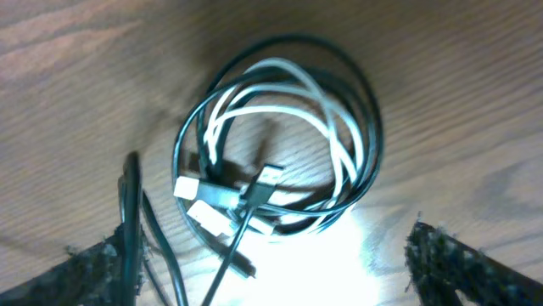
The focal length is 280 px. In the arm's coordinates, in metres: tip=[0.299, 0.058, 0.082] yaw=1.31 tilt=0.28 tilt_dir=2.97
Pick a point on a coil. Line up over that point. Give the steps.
Coil: at (280, 145)
Where the gripper would land: (273, 184)
Offset right in the picture ≈ 0.004 m
Offset up in the picture ≈ 0.026 m
Picture right, in the arm's axes = (cos(yaw), sin(yaw)) = (cos(1.31), sin(1.31)) = (0.258, 0.966)
Picture up, in the arm's axes = (-sin(yaw), cos(yaw)) = (-0.966, 0.258)
Move = offset right × picture right + offset up × picture up = 0.004 × (0.258, 0.966) + 0.026 × (-0.966, 0.258) = (-0.024, 0.011) m
Goal = tip + move = (0.299, 0.058) + (-0.024, 0.011) = (0.275, 0.069) m
Length of the move = √((-0.024)² + 0.011²) = 0.026 m
Lined up before the move (within 0.02 m)? 0.026 ≥ 0.02, so no
